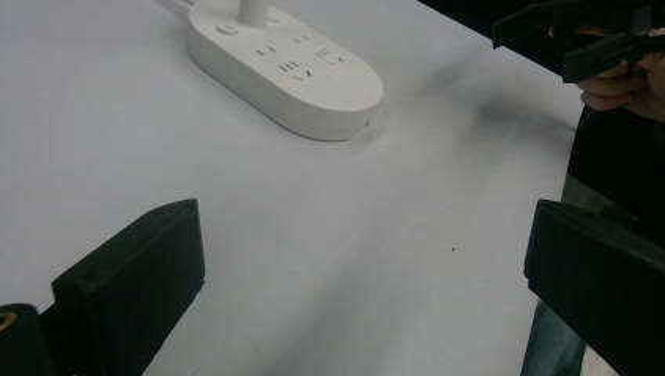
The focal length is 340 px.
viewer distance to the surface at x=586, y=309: 2.8 inches
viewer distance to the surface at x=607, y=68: 9.6 inches
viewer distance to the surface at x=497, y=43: 12.8 inches
